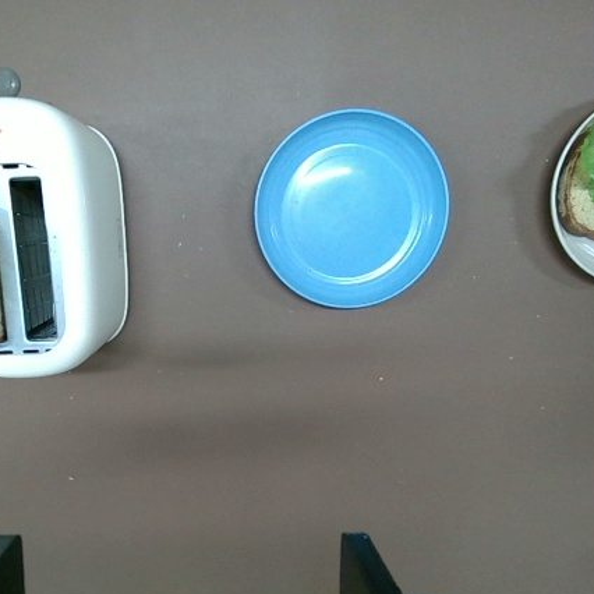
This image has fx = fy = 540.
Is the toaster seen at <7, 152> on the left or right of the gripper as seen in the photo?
left

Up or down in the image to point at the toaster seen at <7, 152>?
up

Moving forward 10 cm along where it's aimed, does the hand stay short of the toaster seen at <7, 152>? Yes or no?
Yes.

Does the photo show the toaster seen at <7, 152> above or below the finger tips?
Above.

